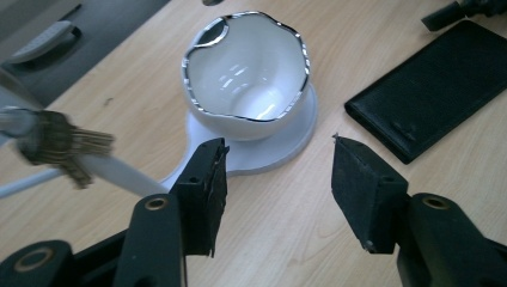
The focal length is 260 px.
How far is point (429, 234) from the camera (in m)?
0.057
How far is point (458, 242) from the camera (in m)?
0.054
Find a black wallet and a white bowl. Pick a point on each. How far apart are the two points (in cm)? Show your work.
Black wallet: at (425, 97), depth: about 28.3 cm
White bowl: at (245, 65), depth: about 32.0 cm
Difference in the image plane: about 20.4 cm
Depth difference = 32.0 - 28.3 = 3.7 cm
Distance = sqrt(difference in the image plane^2 + depth difference^2) = sqrt(20.4^2 + 3.7^2) = 20.7 cm
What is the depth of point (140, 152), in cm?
34.8
